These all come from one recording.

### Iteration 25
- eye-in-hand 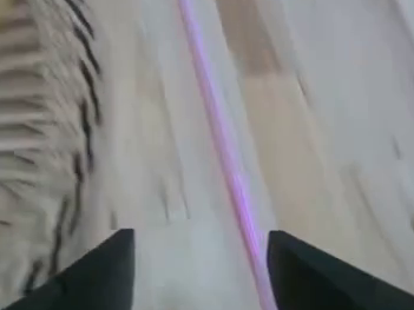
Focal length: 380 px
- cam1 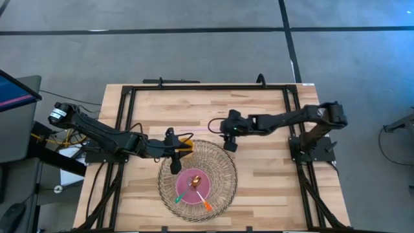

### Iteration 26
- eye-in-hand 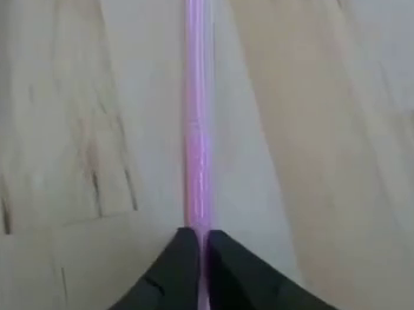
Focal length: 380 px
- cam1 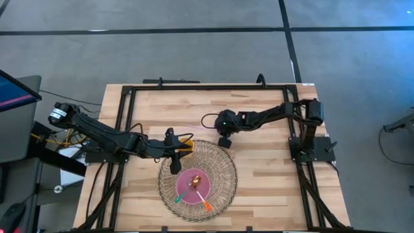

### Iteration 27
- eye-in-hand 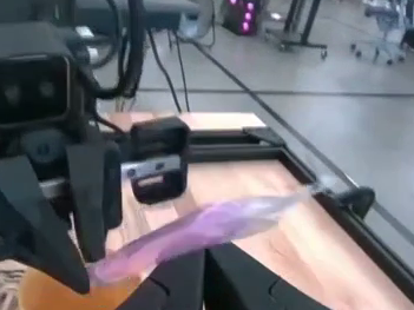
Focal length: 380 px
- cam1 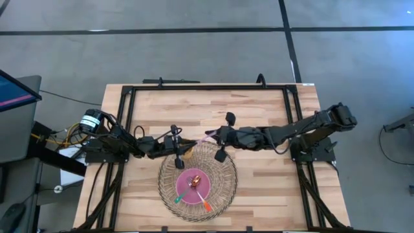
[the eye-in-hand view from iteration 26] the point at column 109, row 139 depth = 10 cm
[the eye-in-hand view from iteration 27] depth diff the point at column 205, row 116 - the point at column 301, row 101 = -290 cm
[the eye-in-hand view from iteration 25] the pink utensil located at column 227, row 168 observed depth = 20 cm
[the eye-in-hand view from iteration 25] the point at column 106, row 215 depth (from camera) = 17 cm
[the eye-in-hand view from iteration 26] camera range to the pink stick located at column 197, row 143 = 11 cm
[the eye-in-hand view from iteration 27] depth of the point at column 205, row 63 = 409 cm
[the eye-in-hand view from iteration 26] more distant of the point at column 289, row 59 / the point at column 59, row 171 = the point at column 289, row 59
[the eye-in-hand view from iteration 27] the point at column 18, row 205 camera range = 16 cm
